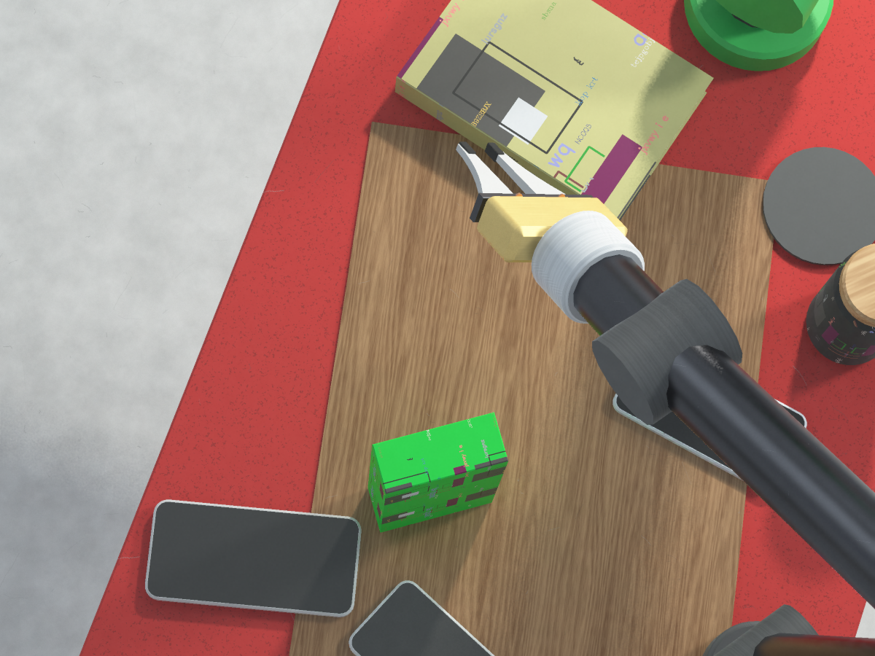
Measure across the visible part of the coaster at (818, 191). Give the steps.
Actual size ≈ 9.7 cm
Endpoints: (818, 147), (818, 264)
Apparent size = 264 - 147 = 117 px
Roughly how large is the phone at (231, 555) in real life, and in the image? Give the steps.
Actual size ≈ 15.8 cm
Endpoints: (149, 548), (357, 568)
Apparent size = sqrt((357 - 149)^2 + (568 - 548)^2) = 209 px
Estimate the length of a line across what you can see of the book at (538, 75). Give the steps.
Actual size ≈ 20.9 cm
Endpoints: (442, 14), (663, 155)
Apparent size = sqrt((663 - 442)^2 + (155 - 14)^2) = 262 px
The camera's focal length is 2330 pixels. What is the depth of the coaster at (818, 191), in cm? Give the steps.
Distance = focal length * actual size / apparent size = 2330 * 9.7 / 117 = 193.2 cm
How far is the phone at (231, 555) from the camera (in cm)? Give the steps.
Distance = focal length * actual size / apparent size = 2330 * 15.8 / 209 = 176.1 cm
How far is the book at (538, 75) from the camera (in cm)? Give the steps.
Distance = focal length * actual size / apparent size = 2330 * 20.9 / 262 = 185.9 cm
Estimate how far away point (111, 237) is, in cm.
270.9
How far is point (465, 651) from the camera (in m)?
1.763
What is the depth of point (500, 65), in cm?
185.0
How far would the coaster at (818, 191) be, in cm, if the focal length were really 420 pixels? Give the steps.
Distance = focal length * actual size / apparent size = 420 * 9.7 / 117 = 34.8 cm
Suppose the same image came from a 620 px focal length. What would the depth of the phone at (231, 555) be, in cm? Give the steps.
Distance = focal length * actual size / apparent size = 620 * 15.8 / 209 = 46.9 cm
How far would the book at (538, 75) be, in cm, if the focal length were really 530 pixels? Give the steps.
Distance = focal length * actual size / apparent size = 530 * 20.9 / 262 = 42.3 cm
